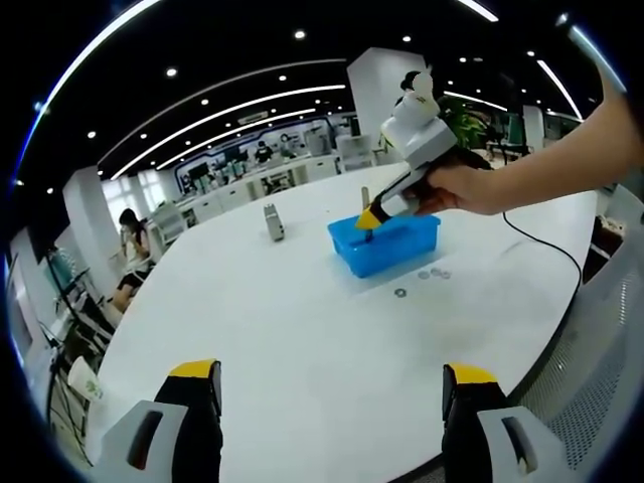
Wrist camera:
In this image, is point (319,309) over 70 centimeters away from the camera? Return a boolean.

false

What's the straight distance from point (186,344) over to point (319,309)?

22.4 centimeters

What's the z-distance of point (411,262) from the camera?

32.5 centimeters

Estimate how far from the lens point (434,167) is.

19.5 centimeters

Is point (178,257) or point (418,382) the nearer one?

point (418,382)

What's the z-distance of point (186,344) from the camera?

25.7 centimeters

